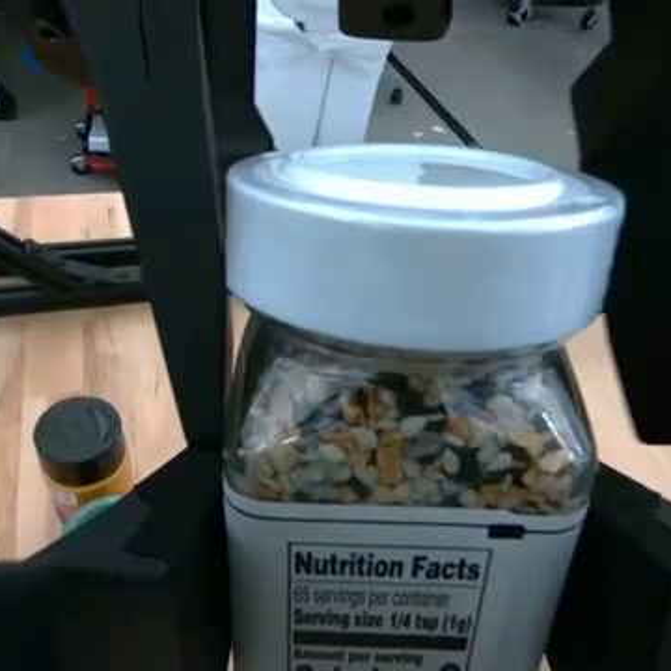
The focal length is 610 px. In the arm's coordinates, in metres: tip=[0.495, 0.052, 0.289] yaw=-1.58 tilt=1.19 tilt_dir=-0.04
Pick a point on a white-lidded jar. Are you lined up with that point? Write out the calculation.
White-lidded jar: at (416, 420)
Where the gripper would land if lowered vertically: (380, 442)
Gap right in the image: about -0.003 m
Gap up in the image: about -0.027 m, ignoring height (the point only appears above the landing spot because of the viewpoint)
Image right, in the arm's axes = (cos(yaw), sin(yaw)) = (cos(-1.58), sin(-1.58)) = (-0.009, -1.000)
Image up, in the arm's axes = (-sin(yaw), cos(yaw)) = (1.000, -0.009)
Move = gap right * image right + gap up * image up = -0.003 * (-0.009, -1.000) + (-0.027) * (1.000, -0.009) = (-0.027, 0.003) m
Goal = tip + move = (0.495, 0.052) + (-0.027, 0.003) = (0.468, 0.055) m
Distance to move = sqrt((-0.027)^2 + 0.003^2) = 0.027 m
Lined up (within 0.02 m)? 0.027 >= 0.02, so no
